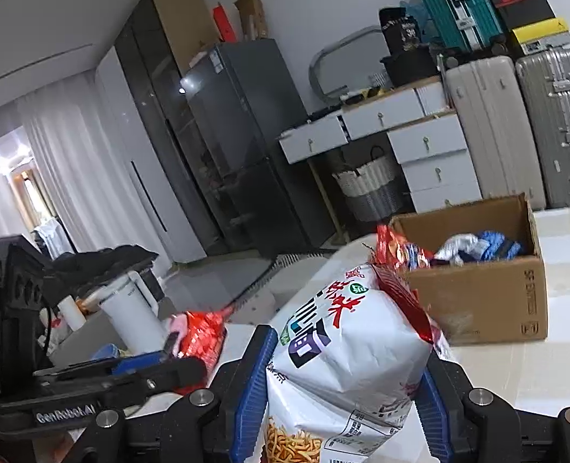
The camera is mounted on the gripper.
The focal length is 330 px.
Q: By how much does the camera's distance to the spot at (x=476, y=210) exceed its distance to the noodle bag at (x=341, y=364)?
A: approximately 279 mm
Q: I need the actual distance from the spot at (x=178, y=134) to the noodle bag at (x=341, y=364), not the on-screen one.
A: approximately 2718 mm
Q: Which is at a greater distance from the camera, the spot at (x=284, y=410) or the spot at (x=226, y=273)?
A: the spot at (x=226, y=273)
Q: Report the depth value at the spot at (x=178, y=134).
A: approximately 2518 mm
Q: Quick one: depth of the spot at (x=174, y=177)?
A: approximately 2829 mm
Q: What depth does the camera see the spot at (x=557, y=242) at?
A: approximately 358 mm
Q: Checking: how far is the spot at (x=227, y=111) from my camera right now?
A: approximately 2002 mm
